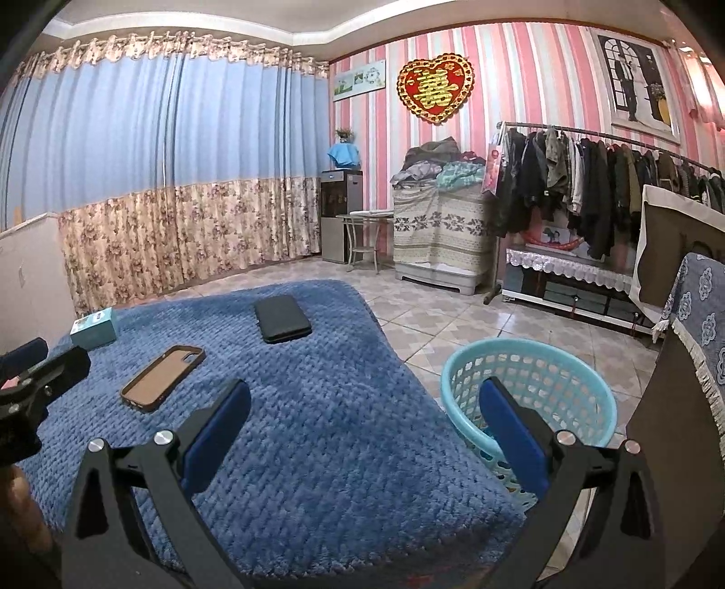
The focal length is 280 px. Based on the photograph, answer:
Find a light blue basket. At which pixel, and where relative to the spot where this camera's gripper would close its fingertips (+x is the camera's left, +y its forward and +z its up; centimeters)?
[530,376], offset (-27.8, 26.3, -9.6)

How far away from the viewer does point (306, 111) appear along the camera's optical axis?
267.8 centimetres

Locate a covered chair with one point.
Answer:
(693,326)

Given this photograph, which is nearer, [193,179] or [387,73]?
[193,179]

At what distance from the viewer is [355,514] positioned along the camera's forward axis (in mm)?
168

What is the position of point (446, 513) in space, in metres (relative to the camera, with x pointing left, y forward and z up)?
(-0.064, 0.162, -0.168)

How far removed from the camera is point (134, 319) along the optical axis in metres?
0.451

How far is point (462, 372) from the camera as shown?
366 millimetres

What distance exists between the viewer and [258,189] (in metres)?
2.566

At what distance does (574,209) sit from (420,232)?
3.967 feet

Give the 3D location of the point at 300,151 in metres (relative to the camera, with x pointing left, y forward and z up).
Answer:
(0.707, 2.774, 1.637)

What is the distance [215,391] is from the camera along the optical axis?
29.5 cm

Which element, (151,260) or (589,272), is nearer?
(589,272)

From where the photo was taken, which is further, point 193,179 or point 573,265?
point 193,179

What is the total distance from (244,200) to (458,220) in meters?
2.013

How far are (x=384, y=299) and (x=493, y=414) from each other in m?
1.915

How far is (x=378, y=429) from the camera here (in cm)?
25.3

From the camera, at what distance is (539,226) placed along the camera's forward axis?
1.902 metres

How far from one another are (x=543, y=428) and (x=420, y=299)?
6.363ft
